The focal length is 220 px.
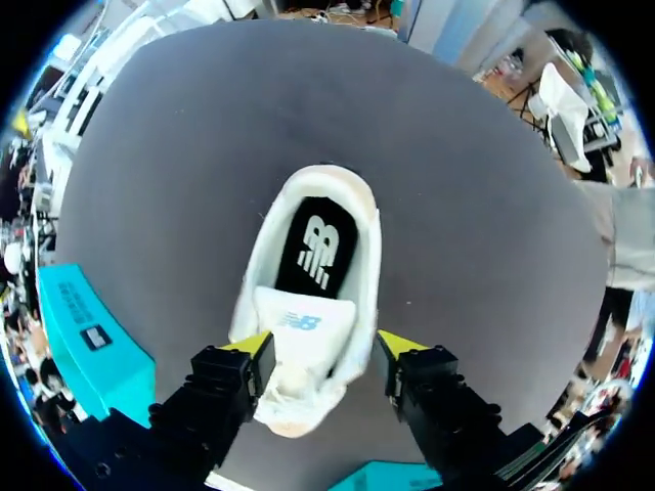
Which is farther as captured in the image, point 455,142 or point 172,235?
point 172,235

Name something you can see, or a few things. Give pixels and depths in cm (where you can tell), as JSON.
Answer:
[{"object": "black insole", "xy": [315, 257], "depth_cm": 18.3}, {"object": "shoe", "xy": [318, 297]}]

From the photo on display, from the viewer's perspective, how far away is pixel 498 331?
0.219m

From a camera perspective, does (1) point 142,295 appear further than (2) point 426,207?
Yes

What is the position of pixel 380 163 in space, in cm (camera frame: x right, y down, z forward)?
(6.0, -9.6, 21.9)

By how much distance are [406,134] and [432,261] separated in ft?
0.493

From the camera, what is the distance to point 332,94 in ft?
0.713

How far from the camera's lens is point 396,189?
21.9 cm

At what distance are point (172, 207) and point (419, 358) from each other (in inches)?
12.10

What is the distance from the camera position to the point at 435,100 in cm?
21.0

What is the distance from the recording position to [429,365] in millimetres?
69

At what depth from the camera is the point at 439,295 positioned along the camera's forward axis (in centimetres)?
22.1

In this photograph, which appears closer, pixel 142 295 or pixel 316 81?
pixel 316 81

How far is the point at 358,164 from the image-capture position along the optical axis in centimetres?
22.0

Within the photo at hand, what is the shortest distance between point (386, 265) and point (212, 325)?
222mm

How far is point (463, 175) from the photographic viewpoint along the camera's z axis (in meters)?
0.214

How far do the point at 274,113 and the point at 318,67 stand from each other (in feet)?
0.320

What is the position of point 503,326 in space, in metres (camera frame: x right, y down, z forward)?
(0.254, 0.109, 0.218)
